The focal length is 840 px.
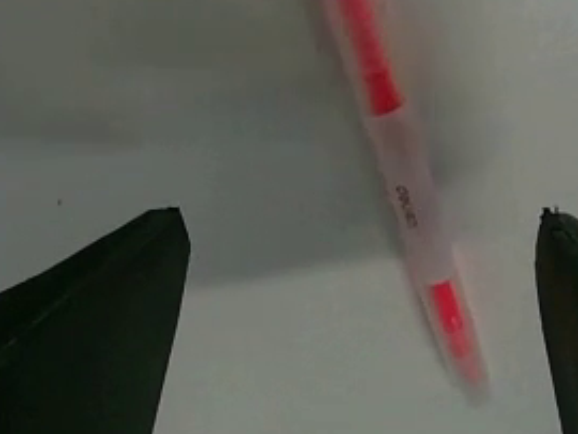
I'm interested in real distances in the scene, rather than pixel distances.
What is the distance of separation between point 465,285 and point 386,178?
1.57 inches

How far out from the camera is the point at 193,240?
186 mm

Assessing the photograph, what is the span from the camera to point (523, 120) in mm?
164

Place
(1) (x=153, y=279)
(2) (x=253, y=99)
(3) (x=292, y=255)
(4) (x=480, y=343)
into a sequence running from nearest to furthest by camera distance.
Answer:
1. (1) (x=153, y=279)
2. (2) (x=253, y=99)
3. (3) (x=292, y=255)
4. (4) (x=480, y=343)

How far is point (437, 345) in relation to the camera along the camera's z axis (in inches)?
8.37

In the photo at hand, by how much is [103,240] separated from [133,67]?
3.9cm

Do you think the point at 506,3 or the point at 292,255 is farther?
the point at 292,255

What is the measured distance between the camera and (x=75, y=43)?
15.2 cm

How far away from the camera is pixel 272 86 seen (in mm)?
158

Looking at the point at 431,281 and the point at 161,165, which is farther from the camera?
the point at 431,281

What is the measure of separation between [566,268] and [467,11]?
0.05 meters

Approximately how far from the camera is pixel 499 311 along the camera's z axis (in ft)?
0.67

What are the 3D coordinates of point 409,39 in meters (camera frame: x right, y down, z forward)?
(0.022, -0.033, 0.151)

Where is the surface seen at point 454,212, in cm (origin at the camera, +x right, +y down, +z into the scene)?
(3.6, -0.1, 18.2)

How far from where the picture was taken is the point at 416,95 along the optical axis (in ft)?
0.53

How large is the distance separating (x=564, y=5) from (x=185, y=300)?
0.11 meters

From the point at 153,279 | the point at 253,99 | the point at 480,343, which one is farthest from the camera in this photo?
the point at 480,343

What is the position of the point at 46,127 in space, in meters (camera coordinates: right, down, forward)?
(-0.046, -0.017, 0.164)

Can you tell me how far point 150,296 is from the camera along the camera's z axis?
0.448ft

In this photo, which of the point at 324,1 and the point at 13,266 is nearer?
the point at 324,1

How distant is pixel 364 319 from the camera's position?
0.20 meters

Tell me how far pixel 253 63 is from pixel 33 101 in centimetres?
4.2
